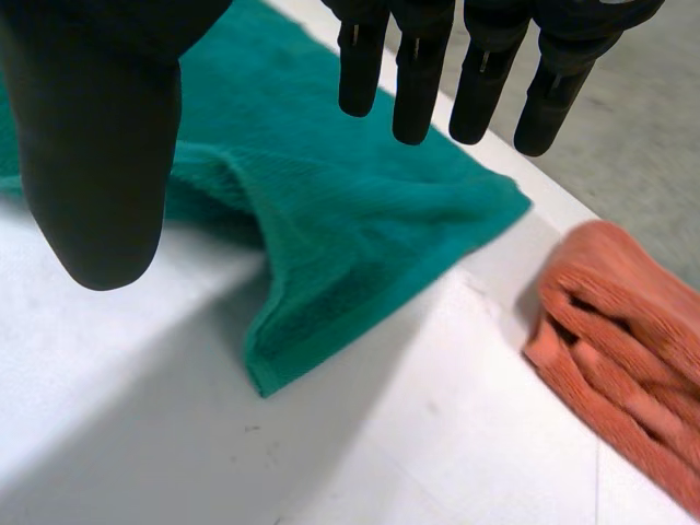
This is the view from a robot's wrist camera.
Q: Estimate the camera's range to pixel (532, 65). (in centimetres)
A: 56.9 centimetres
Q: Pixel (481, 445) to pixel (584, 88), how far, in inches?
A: 20.5 inches
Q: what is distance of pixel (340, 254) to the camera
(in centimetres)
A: 25.3 centimetres
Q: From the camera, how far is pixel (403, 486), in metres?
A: 0.181 metres
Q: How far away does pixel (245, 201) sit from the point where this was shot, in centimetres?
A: 23.1 centimetres
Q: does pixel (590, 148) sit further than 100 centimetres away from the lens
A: No
